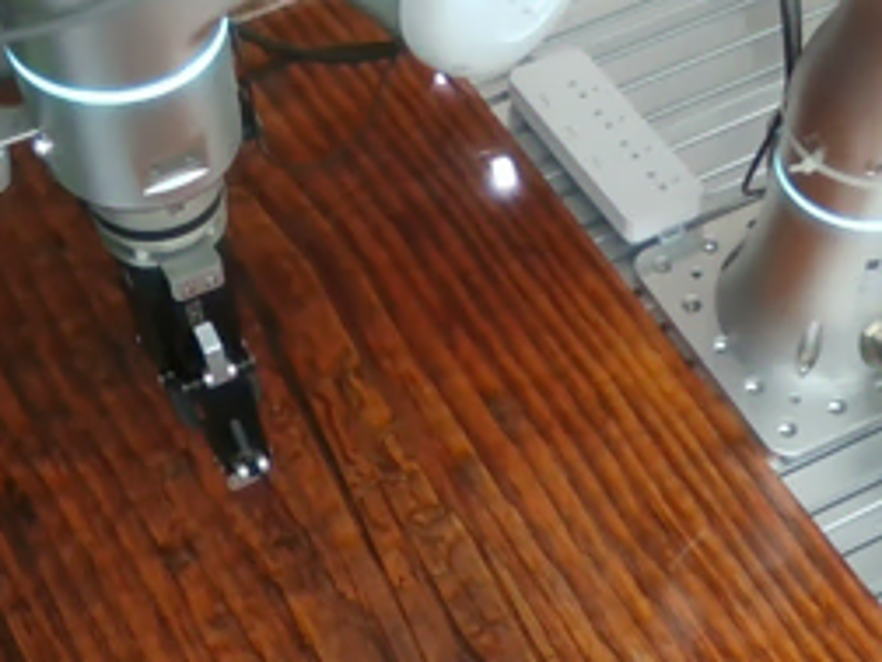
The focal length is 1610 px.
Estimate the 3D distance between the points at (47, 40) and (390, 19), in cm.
14.7
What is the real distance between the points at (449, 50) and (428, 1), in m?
0.026
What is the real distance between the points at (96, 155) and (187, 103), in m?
0.049
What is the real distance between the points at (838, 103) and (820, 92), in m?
0.016
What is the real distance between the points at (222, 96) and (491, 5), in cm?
15.8
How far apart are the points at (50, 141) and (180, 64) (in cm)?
8.1
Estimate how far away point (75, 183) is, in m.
0.767
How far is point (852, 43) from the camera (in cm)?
100.2
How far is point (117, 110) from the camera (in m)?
0.716
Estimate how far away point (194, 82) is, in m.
0.726
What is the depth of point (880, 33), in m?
0.978
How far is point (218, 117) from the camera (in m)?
0.757
